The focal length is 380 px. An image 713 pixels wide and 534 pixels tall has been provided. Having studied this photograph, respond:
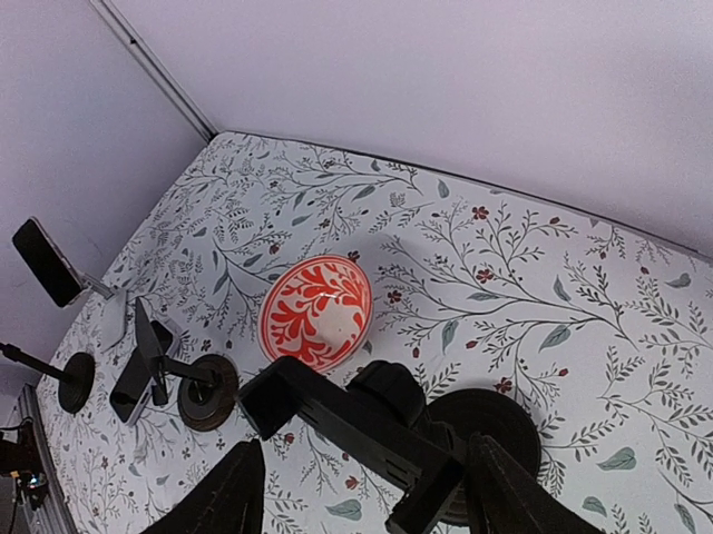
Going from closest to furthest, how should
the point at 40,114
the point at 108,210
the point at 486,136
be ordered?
the point at 486,136 < the point at 40,114 < the point at 108,210

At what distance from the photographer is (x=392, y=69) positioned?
0.351m

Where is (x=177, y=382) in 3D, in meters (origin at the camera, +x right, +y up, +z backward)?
(-0.227, -0.148, -0.426)

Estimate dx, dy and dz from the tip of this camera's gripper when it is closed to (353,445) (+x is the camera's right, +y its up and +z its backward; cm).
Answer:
(-0.3, -0.3, -1.4)

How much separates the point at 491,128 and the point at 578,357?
8.96 inches

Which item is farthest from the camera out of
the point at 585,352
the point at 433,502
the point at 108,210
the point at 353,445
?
the point at 108,210

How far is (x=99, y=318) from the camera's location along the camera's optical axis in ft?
1.912

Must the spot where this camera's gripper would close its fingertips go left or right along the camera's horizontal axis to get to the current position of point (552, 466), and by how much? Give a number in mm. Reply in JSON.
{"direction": "right", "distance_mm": 147}

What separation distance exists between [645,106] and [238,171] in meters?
0.587

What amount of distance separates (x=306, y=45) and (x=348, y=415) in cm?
41.5

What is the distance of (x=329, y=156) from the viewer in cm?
53.7

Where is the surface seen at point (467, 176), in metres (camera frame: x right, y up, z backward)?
(0.130, 0.106, -0.432)

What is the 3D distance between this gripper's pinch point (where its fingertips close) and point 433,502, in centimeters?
2.3

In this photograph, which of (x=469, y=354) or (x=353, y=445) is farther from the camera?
(x=469, y=354)

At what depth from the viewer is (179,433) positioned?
385 millimetres

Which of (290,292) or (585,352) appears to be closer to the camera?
(585,352)

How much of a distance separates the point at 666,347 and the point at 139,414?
594 millimetres

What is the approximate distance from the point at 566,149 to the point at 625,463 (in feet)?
0.892

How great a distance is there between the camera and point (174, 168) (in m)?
0.772

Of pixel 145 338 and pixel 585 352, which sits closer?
pixel 585 352

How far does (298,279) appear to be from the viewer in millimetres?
370

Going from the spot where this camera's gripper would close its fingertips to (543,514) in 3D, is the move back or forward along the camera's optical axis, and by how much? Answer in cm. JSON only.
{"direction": "back", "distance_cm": 4.0}

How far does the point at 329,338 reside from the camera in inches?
14.21

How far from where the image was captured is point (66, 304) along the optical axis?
481 millimetres

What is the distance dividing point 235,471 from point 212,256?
1.606 feet

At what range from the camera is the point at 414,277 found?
0.375m

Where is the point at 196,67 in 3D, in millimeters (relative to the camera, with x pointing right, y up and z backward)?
(-287, 352, -572)
